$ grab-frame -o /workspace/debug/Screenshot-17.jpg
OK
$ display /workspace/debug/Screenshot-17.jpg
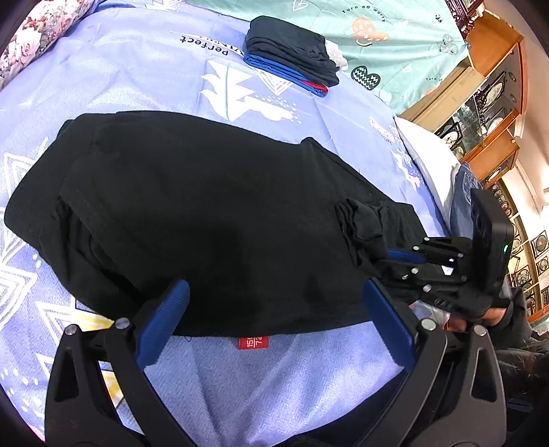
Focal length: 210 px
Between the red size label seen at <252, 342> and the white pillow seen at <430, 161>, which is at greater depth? the white pillow
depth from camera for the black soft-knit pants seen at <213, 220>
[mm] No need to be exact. 139 mm
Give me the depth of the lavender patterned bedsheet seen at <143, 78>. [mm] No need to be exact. 195 mm
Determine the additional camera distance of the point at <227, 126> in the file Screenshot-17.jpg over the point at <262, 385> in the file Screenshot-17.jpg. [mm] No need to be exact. 78 mm
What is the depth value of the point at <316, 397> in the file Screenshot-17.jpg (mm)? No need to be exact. 116 mm
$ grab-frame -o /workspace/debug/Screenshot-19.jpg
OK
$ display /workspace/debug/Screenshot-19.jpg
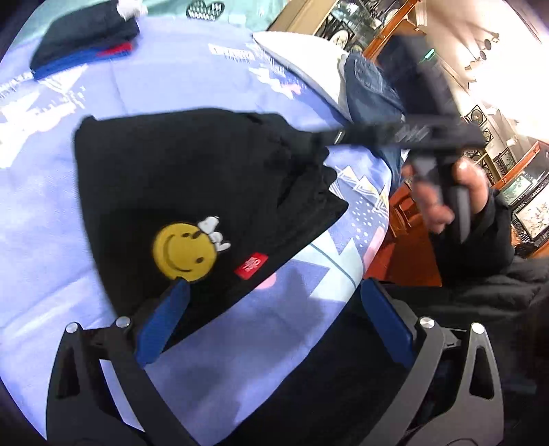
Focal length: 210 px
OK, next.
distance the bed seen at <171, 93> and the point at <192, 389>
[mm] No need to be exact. 361 mm
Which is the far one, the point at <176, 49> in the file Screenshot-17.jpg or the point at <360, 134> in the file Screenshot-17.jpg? the point at <360, 134> in the file Screenshot-17.jpg
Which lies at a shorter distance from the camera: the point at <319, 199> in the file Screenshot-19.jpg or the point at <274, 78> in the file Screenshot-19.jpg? the point at <319, 199> in the file Screenshot-19.jpg
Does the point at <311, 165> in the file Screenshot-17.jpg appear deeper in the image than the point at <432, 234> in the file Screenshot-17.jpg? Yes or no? no
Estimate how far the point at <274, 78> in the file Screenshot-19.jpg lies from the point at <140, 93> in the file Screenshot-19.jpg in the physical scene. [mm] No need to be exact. 399 mm
